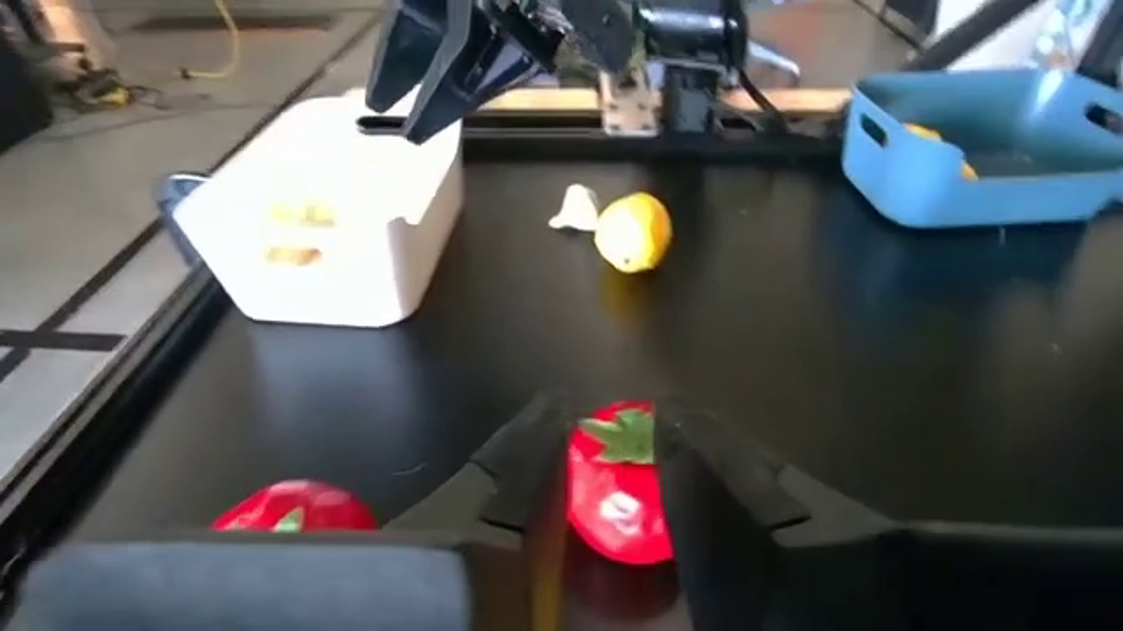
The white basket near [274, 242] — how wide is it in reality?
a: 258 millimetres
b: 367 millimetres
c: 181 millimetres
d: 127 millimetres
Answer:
c
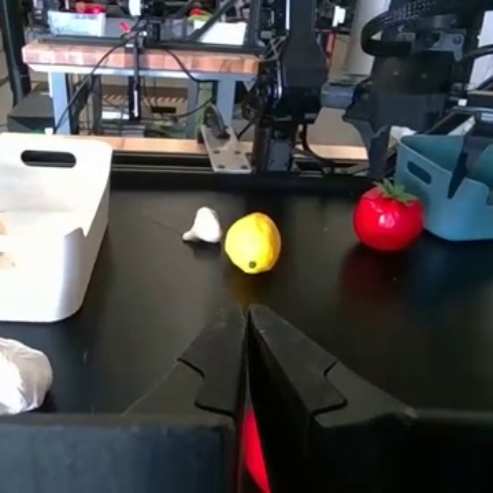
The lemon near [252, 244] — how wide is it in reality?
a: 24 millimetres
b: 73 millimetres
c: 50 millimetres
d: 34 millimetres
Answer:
c
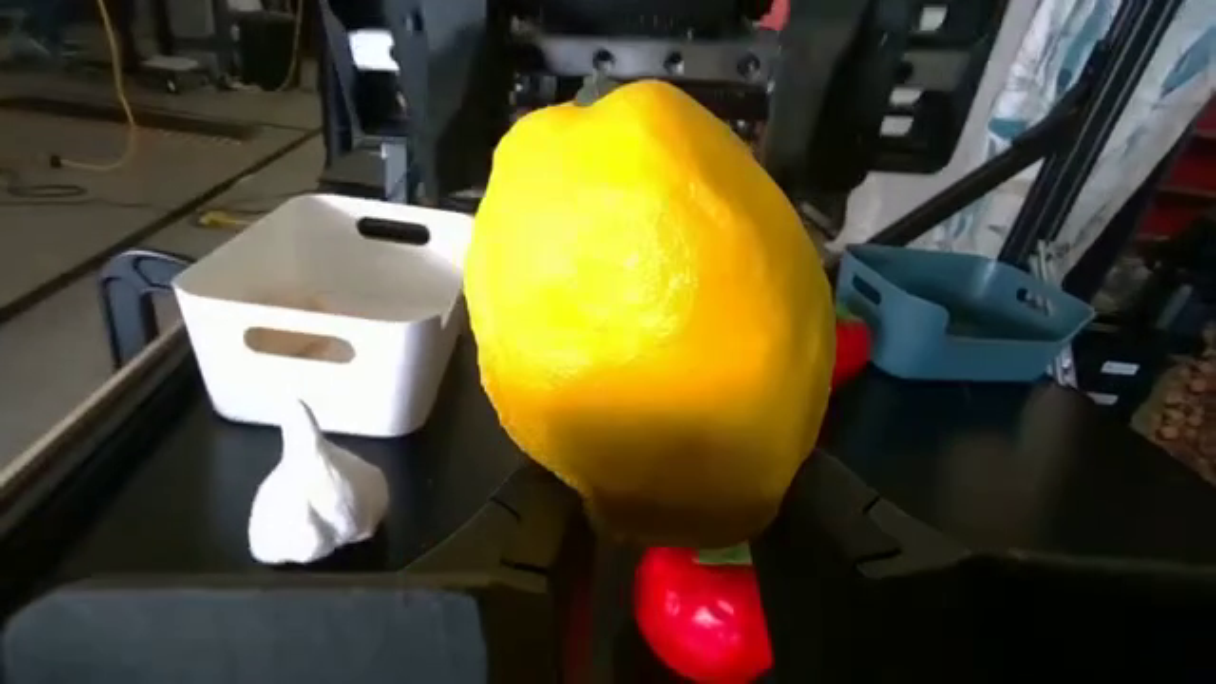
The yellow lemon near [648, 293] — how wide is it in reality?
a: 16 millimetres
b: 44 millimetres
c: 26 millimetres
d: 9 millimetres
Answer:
b
